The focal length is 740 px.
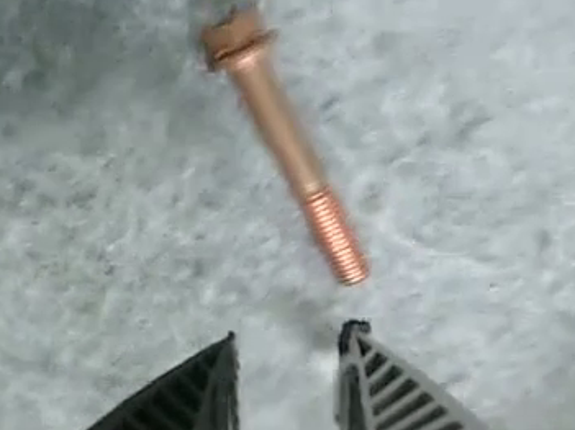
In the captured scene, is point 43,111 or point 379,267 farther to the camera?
point 379,267

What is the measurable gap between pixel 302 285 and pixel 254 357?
0.023 meters

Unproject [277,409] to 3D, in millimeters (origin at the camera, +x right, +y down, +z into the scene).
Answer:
(-3, 51, 192)

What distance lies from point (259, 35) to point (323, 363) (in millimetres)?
87

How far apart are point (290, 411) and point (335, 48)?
9.9 cm

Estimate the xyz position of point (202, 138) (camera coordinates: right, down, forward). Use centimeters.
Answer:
(-2.1, -1.9, 18.7)

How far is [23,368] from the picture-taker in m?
0.168

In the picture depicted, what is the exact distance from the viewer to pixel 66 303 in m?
0.172

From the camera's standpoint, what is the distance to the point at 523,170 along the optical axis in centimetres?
22.8

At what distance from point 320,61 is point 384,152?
0.031m

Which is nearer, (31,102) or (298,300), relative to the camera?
(31,102)

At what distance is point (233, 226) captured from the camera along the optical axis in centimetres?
18.9

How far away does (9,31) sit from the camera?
0.170m

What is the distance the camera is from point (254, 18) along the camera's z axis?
187 mm

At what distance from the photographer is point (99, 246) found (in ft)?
0.575

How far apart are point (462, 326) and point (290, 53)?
0.304 ft

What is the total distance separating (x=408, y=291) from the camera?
209mm

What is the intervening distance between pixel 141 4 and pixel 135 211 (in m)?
0.051

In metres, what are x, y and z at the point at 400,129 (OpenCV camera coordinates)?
(0.032, -0.024, 0.211)

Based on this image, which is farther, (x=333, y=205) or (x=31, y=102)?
(x=333, y=205)

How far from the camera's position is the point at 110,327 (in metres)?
0.176
